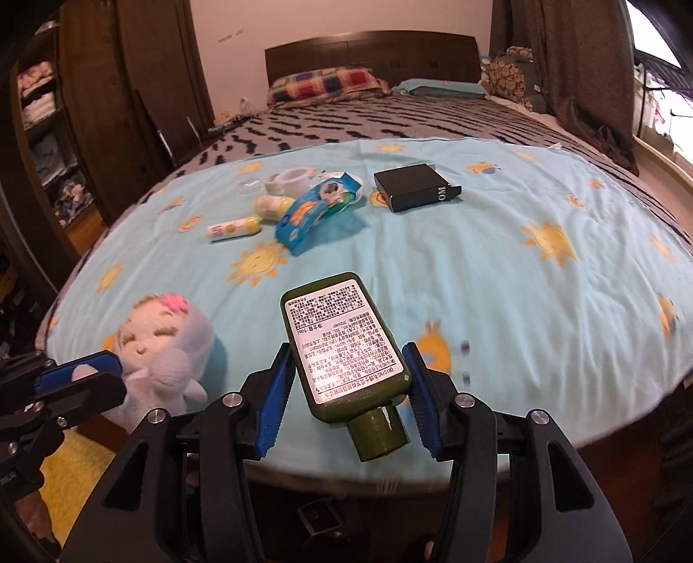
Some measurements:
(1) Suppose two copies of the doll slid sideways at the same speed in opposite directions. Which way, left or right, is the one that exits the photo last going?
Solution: right
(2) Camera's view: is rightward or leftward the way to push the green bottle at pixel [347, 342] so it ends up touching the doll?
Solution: leftward
